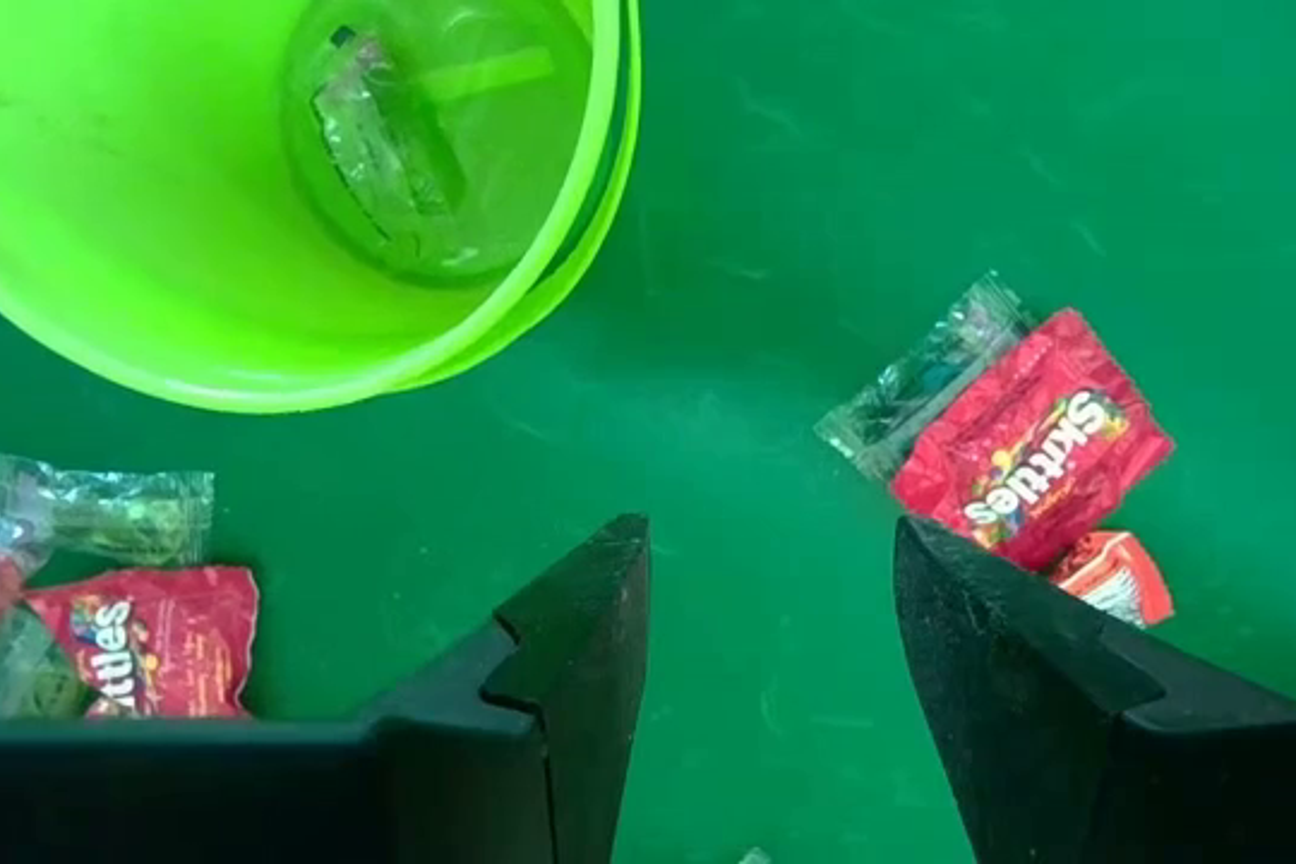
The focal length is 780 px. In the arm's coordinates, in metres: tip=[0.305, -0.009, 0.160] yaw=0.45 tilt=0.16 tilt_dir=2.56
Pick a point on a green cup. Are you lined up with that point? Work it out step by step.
Green cup: pixel (246, 217)
Where the gripper would land: (790, 378)
Offset right in the picture ≈ -0.159 m
Offset up in the picture ≈ 0.051 m
Picture right, in the arm's axes = (cos(yaw), sin(yaw)) = (cos(0.45), sin(0.45)) = (0.900, 0.435)
Picture up, in the arm's axes = (-sin(yaw), cos(yaw)) = (-0.435, 0.900)
Move = offset right × picture right + offset up × picture up = -0.159 × (0.900, 0.435) + 0.051 × (-0.435, 0.900) = (-0.165, -0.023) m
New position = tip + move = (0.305, -0.009) + (-0.165, -0.023) = (0.140, -0.032) m
Distance to move = √((-0.165)² + (-0.023)²) = 0.167 m
Lined up (within 0.02 m)? 0.167 ≥ 0.02, so no
